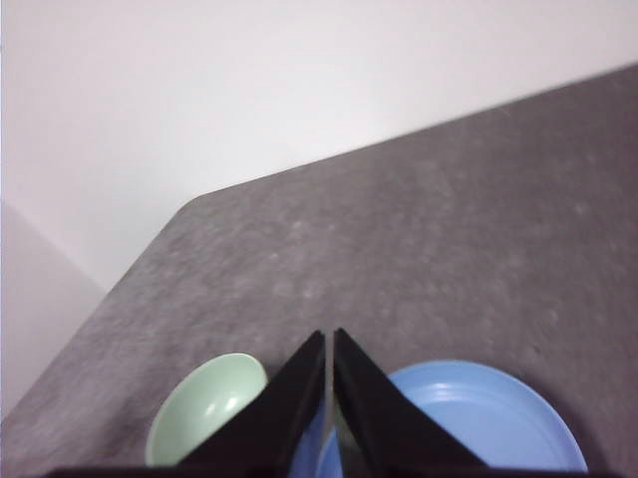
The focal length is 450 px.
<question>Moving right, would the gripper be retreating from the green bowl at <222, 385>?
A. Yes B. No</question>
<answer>A</answer>
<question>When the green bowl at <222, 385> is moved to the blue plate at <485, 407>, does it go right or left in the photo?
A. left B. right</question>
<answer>B</answer>
